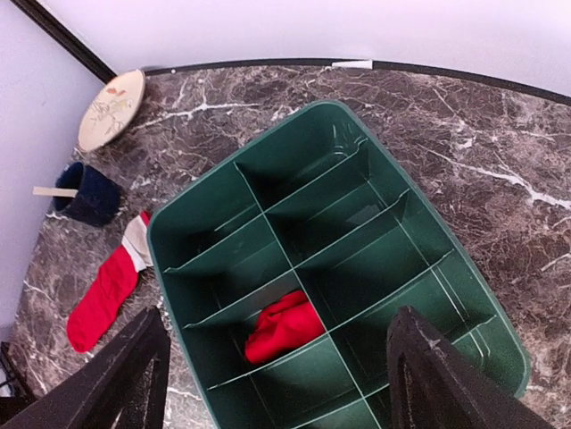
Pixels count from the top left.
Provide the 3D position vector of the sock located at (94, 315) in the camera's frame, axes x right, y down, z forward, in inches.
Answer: (-11.0, 6.0, 15.5)
